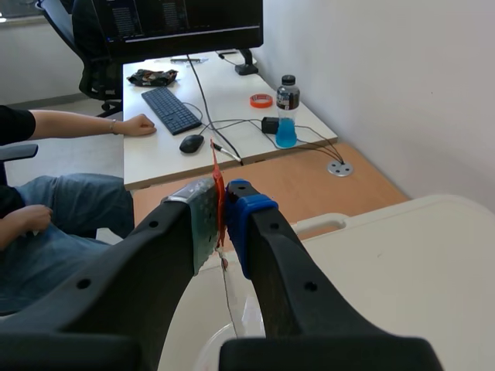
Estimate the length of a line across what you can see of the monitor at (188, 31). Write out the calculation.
True span ≈ 59.6 cm
Edges: (102, 31), (262, 31)
Apparent span = 262 - 102 = 160 px
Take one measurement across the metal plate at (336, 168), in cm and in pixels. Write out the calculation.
True span ≈ 7.3 cm
Edges: (327, 167), (352, 170)
Apparent span = √((352 - 327)² + (170 - 167)²) = 25 px
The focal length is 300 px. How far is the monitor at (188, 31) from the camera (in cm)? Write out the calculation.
Depth = focal length × true span / apparent span = 300 × 59.6 / 160 = 111.8 cm
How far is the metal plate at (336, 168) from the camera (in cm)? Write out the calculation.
Depth = focal length × true span / apparent span = 300 × 7.3 / 25 = 87.6 cm
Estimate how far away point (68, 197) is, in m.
1.04
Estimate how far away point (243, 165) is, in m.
0.94
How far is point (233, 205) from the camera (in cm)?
11.5
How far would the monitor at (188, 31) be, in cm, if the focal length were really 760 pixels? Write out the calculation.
Depth = focal length × true span / apparent span = 760 × 59.6 / 160 = 283.1 cm
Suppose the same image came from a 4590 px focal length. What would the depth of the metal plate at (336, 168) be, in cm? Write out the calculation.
Depth = focal length × true span / apparent span = 4590 × 7.3 / 25 = 1340.3 cm
